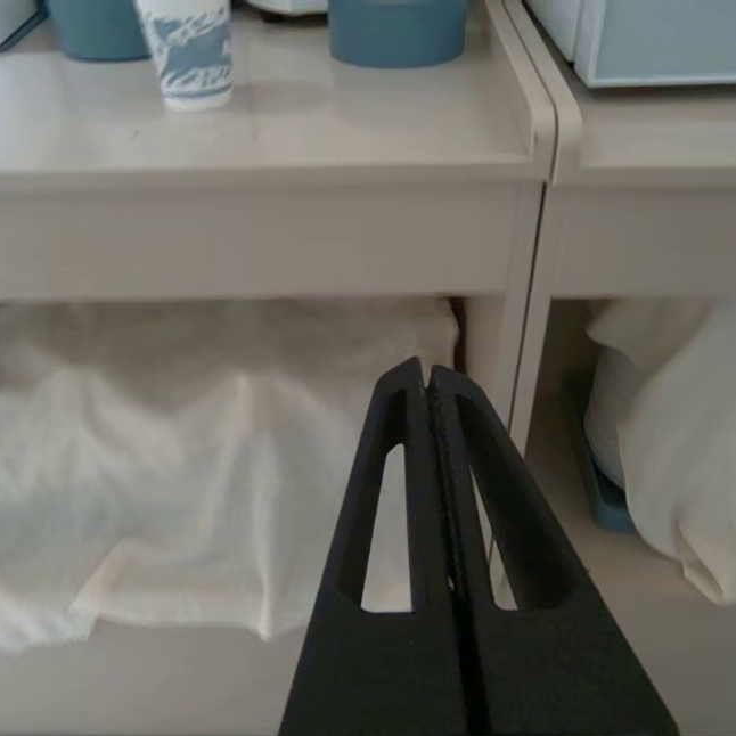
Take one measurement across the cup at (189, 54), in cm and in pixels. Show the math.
Actual size ≈ 5.4 cm
Edge pixels: (153, 56), (230, 53)
Apparent size = √((230 − 153)² + (56 − 53)²) = 77 px
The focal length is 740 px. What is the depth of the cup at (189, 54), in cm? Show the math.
Depth = focal length × actual size / apparent size = 740 × 5.4 / 77 = 51.9 cm
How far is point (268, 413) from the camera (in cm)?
75.3
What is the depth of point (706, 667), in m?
0.908
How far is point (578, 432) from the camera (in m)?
0.961
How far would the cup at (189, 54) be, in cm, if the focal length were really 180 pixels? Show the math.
Depth = focal length × actual size / apparent size = 180 × 5.4 / 77 = 12.6 cm
